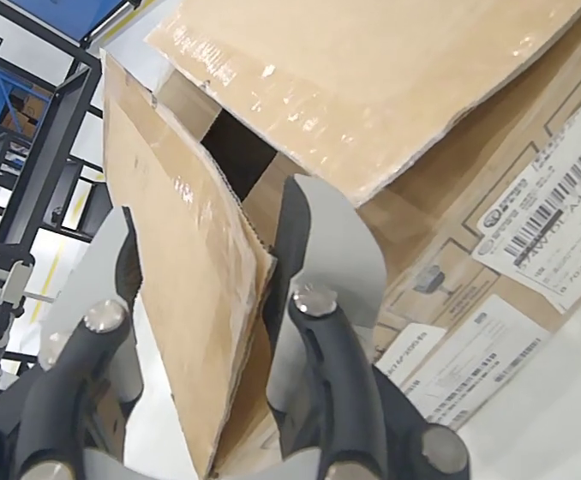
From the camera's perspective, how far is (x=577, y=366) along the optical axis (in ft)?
0.807

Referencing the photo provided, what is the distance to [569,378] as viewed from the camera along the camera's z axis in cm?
24.7

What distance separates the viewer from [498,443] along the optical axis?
0.261 metres

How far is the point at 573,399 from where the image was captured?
0.798 feet

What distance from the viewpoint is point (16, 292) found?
1.403ft

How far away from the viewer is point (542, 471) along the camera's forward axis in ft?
0.801

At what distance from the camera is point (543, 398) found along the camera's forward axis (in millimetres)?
252
